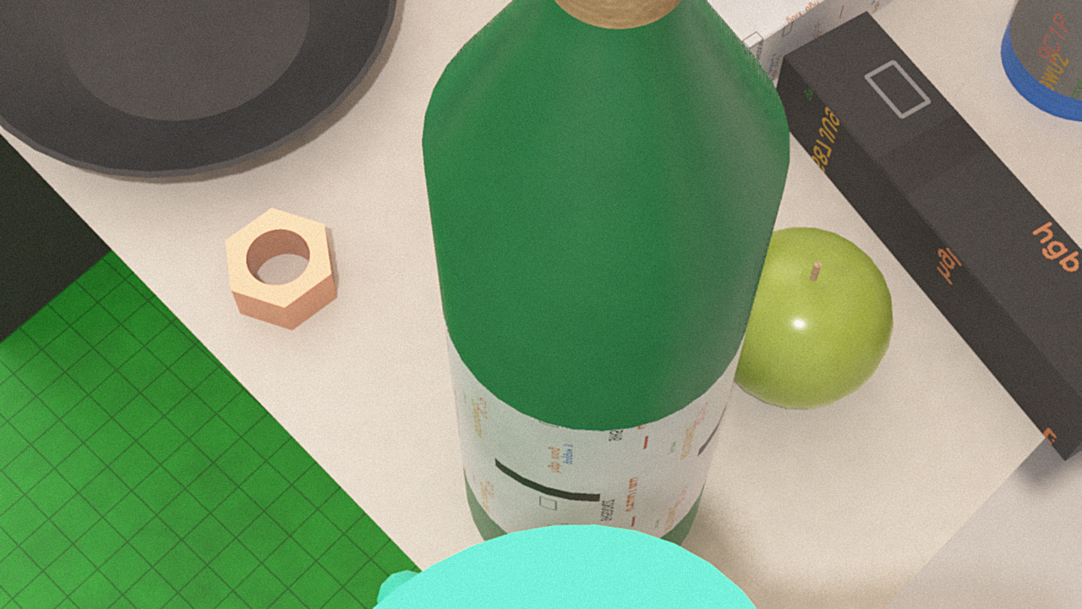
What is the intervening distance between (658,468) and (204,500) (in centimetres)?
114.1

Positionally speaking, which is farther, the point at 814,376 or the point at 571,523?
the point at 814,376

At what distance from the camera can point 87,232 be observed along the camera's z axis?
1598 mm

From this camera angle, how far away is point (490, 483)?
49.3 centimetres

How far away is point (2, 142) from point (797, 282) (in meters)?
1.048

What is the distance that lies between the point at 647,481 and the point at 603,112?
0.169m

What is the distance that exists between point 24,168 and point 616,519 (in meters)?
1.111

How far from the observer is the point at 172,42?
0.661m

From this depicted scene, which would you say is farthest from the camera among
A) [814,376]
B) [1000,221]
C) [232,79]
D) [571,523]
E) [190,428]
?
[190,428]

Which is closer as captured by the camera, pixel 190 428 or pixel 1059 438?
pixel 1059 438

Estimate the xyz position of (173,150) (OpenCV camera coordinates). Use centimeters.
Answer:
(-14.9, -6.2, 62.4)

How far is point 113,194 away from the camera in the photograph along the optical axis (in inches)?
24.86

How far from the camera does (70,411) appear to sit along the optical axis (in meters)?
1.568

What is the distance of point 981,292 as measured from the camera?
570 mm

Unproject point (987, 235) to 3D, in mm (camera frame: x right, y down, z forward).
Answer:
(167, -26, 577)

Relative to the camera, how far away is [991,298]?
1.857 ft

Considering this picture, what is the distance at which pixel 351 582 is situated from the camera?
1.488m
